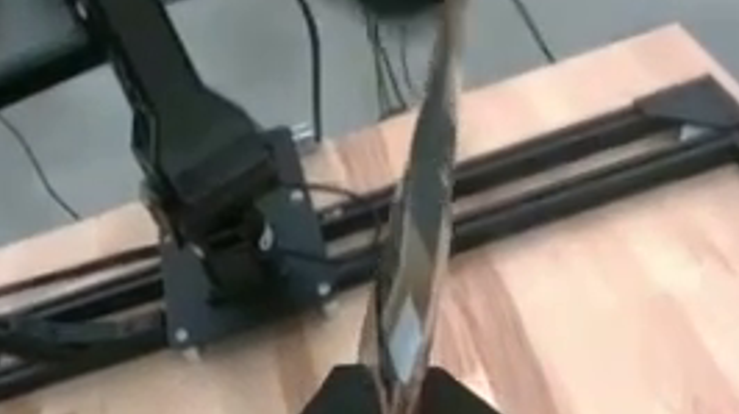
Estimate the camera's range to the flat tea sachet located at (418, 184).

Approximately 11.0 cm

Estimate the camera's range to pixel (159, 334).

Approximately 64.8 cm

Estimate the camera's range to pixel (215, 109).

Approximately 55.9 cm

Estimate the camera's range to pixel (693, 129).

Approximately 67.4 cm

Estimate the camera's range to pixel (729, 332).

Approximately 56.3 cm

Estimate the camera's range to pixel (237, 18).

Approximately 245.0 cm

the depth at pixel (468, 282)?

Approximately 63.8 cm

